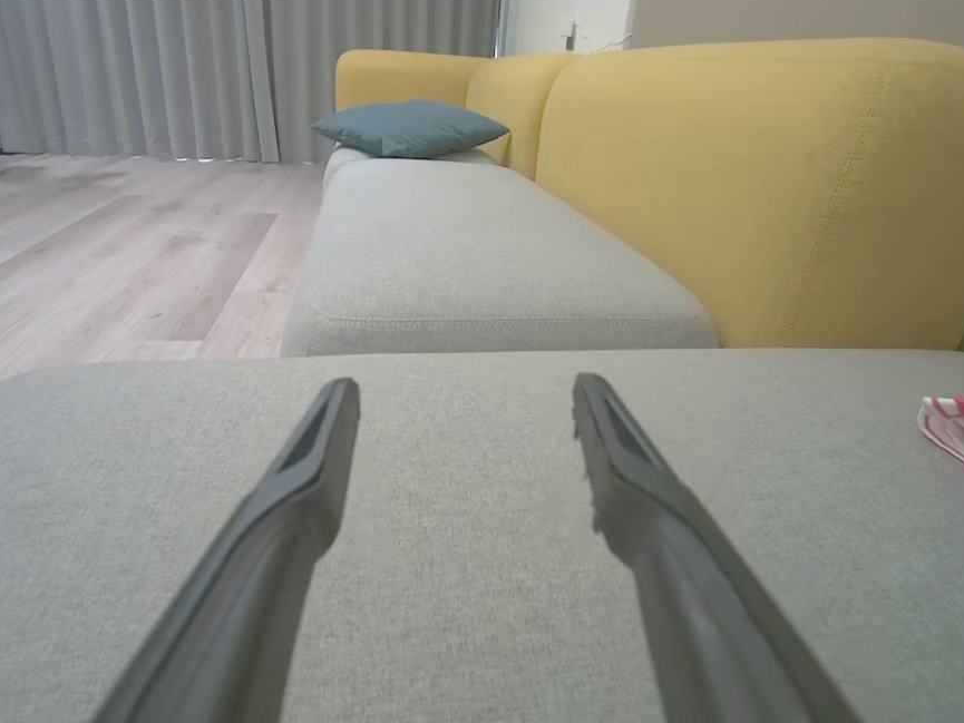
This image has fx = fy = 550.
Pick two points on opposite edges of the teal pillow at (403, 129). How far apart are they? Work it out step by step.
True size ≈ 64.6 cm
Opposite edges: (313, 129), (507, 129)
Apparent size = 507 − 313 = 194 px
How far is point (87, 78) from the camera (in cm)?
317.8
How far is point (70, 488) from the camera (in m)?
0.300
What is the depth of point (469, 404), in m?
0.391
